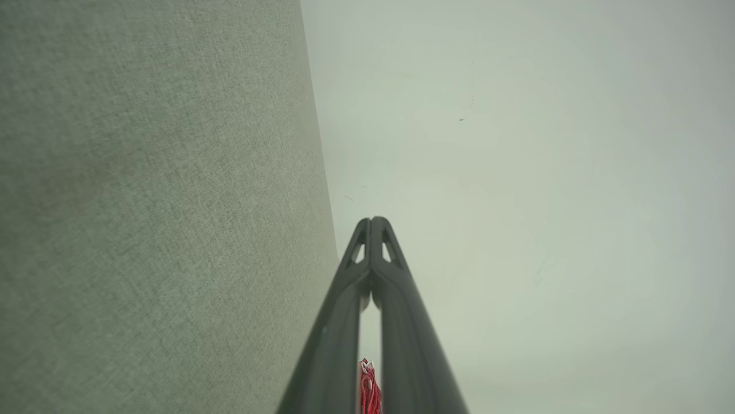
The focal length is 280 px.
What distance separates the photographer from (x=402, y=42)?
0.393 metres

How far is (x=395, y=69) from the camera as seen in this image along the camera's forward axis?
404 millimetres

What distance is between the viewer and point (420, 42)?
39.2 centimetres

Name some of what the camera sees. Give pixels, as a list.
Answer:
- red garment (369, 391)

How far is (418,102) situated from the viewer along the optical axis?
0.427 m

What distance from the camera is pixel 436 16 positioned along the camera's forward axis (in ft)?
1.273

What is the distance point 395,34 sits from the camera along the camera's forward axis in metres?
0.393

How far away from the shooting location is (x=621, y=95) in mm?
394
